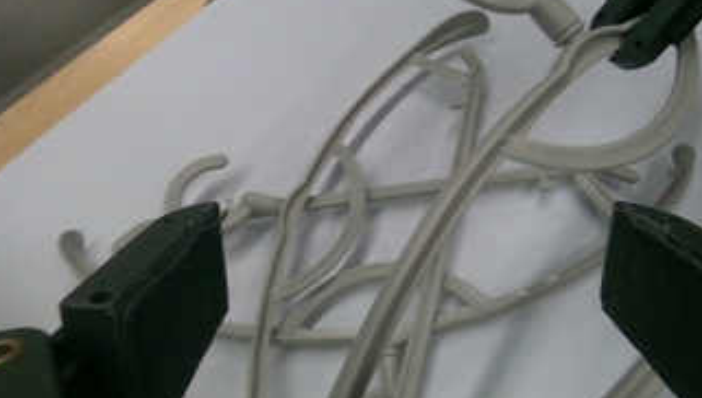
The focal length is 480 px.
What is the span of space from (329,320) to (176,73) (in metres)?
0.276

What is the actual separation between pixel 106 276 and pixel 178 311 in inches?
0.48

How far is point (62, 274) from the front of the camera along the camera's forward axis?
1.073 feet

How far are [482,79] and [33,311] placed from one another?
0.348m

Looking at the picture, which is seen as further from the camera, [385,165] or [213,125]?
[213,125]

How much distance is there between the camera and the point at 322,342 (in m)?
0.271

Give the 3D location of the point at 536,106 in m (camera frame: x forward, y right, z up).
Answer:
(0.170, 0.067, 0.034)

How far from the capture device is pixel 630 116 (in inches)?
13.26

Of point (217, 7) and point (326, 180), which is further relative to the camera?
point (217, 7)

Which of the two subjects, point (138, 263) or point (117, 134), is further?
point (117, 134)

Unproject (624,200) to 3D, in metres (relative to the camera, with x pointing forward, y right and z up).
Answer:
(0.300, 0.177, -0.001)

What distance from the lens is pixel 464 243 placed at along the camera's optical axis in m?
0.300

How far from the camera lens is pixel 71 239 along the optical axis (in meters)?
0.319

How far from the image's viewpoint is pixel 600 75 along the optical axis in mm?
363

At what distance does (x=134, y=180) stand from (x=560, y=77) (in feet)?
1.020

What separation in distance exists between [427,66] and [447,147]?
0.068 metres

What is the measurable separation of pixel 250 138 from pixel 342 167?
0.080 metres

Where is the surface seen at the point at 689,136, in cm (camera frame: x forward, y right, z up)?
(32.0, 23.6, 4.3)

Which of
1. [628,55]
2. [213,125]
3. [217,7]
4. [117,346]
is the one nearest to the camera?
[117,346]

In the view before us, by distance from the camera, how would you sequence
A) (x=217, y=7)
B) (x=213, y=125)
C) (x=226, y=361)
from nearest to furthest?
(x=226, y=361) → (x=213, y=125) → (x=217, y=7)

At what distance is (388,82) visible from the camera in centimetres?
36.4

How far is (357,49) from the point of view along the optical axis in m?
0.416

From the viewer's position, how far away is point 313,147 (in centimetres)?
36.0
